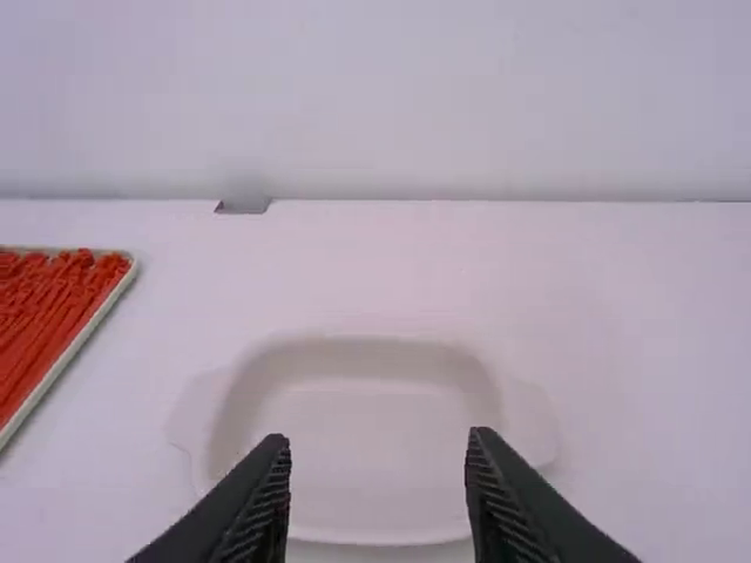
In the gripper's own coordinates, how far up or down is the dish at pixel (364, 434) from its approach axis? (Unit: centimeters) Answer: You'd move 15.9cm down.
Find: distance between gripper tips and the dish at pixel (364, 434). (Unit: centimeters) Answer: The dish at pixel (364, 434) is 23.5cm away.
